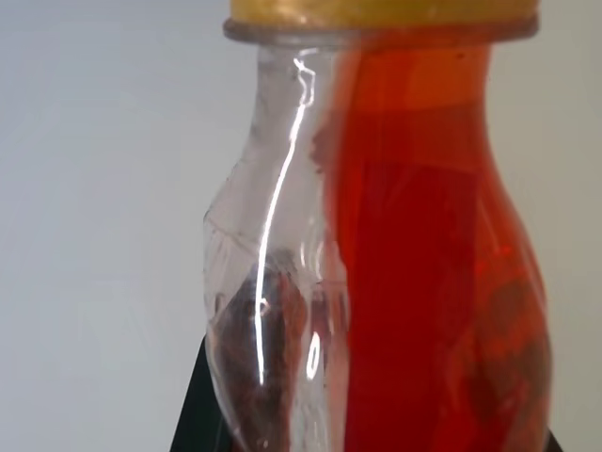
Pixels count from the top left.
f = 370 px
Say the depth of the surface at (245, 188). In cm, please. Just the number.
Answer:
22.6
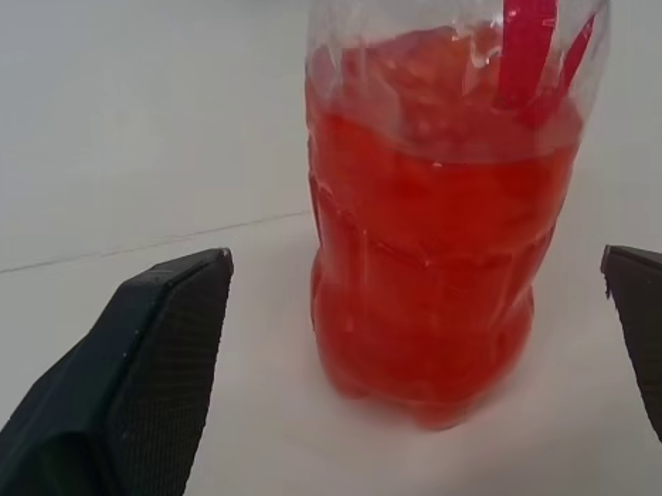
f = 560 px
Say the depth of the surface at (84, 282). In cm, please. Just the number.
Answer:
20.7
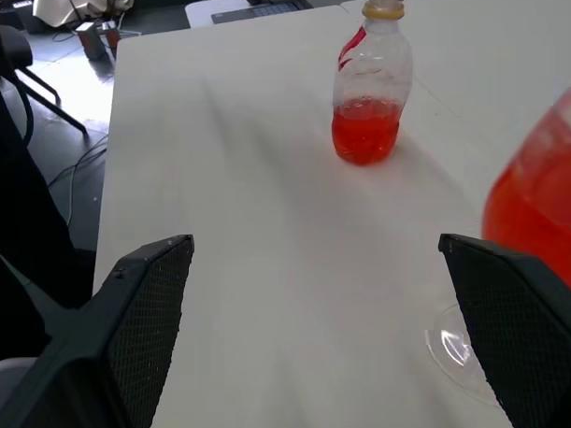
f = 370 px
Say the depth of the surface at (353, 65). In cm, please. Just the number.
Answer:
31.1
